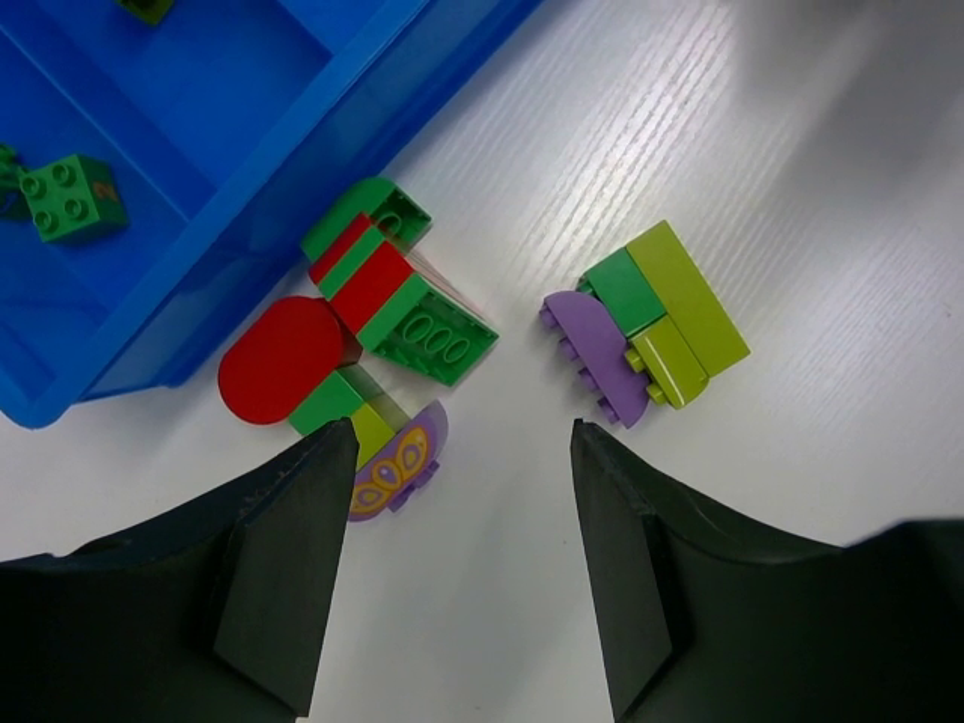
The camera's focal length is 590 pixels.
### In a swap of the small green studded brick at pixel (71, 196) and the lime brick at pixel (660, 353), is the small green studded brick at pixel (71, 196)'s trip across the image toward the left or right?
right

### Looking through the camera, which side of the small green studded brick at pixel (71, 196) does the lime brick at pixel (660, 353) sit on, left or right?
right

